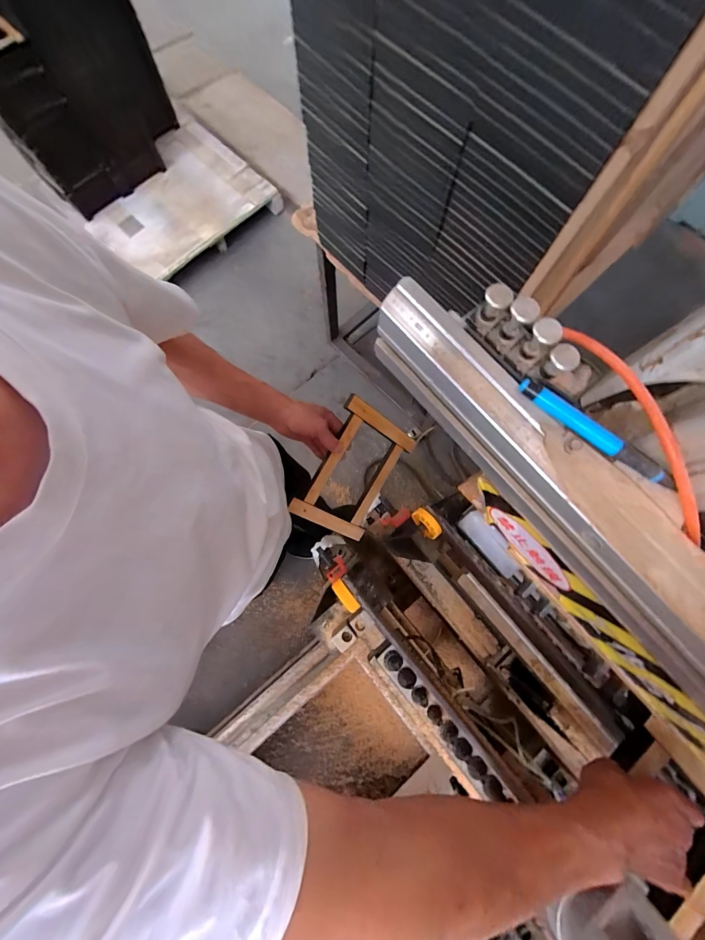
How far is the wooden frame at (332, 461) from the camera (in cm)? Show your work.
Opposite edges: (384, 416), (323, 527)
Physical size ≈ 24.4 cm
Apparent size = √((384 - 323)² + (527 - 416)²) = 127 px
Focal length ≈ 340 px
Depth = focal length · physical size / apparent size = 340 · 24.4 / 127 = 65.3 cm
